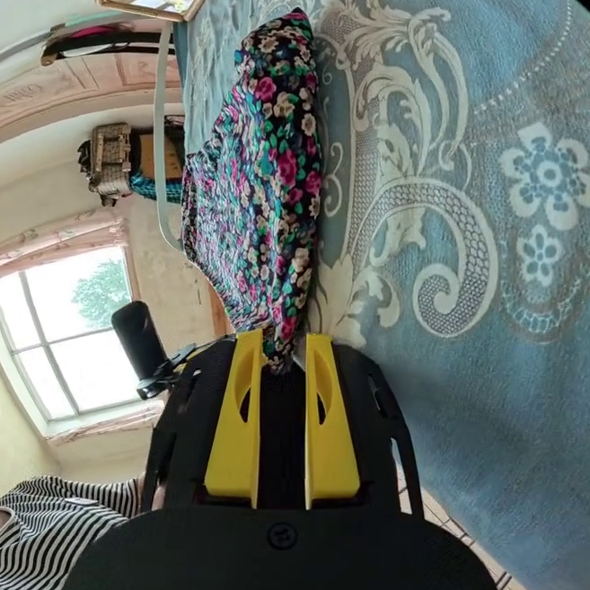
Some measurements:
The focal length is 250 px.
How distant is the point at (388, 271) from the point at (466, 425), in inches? My estimate is 2.4 inches.
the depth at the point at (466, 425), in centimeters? The depth is 6.7 centimeters.
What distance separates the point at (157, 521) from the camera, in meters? Approximately 0.035 meters.
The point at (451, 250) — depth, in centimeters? Looks like 6.6 centimeters.
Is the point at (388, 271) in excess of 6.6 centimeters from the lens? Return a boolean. true
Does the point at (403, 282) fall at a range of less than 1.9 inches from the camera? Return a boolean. false
